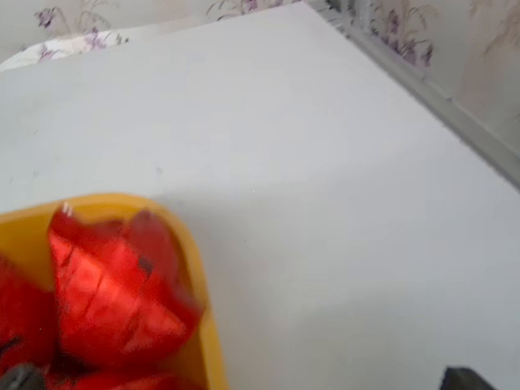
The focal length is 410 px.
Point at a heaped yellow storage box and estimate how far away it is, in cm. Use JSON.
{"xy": [15, 231], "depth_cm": 16.3}
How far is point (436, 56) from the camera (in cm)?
41.0
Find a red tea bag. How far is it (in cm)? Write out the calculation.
Position in the image: (129, 315)
Endpoints: (56, 292), (180, 278)
Size in pixels = √((180 − 56)² + (292 − 278)²) = 125 px
Real size ≈ 3.9 cm
Depth = focal length × real size ÷ size in pixels = 410 × 3.9 ÷ 125 = 12.8 cm
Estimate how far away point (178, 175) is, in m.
0.28
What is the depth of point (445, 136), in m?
0.29
